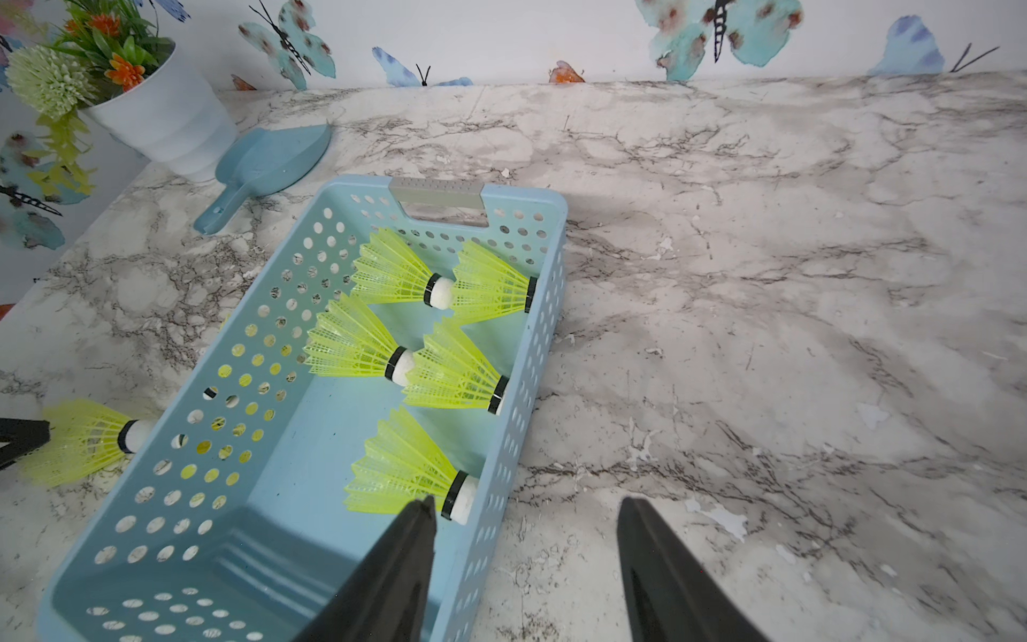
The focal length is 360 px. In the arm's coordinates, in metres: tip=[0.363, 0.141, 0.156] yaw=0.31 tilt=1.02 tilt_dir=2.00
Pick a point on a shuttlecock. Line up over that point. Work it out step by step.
Shuttlecock: at (404, 469)
Going straight down, the gripper lands at: (563, 540)
Offset right in the image ≈ -0.089 m
Offset up in the image ≈ 0.032 m
Image right, in the arm's axes = (cos(yaw), sin(yaw)) = (cos(0.31), sin(0.31)) = (0.952, 0.305)
Image up, in the arm's axes = (-sin(yaw), cos(yaw)) = (-0.305, 0.952)
Move = offset right * image right + offset up * image up = -0.089 * (0.952, 0.305) + 0.032 * (-0.305, 0.952) = (-0.094, 0.003) m
New position = tip + move = (0.363, 0.141) + (-0.094, 0.003) = (0.269, 0.144) m
Length of the move = sqrt((-0.094)^2 + 0.003^2) = 0.094 m
Lined up before the move (within 0.02 m)? 0.094 >= 0.02, so no
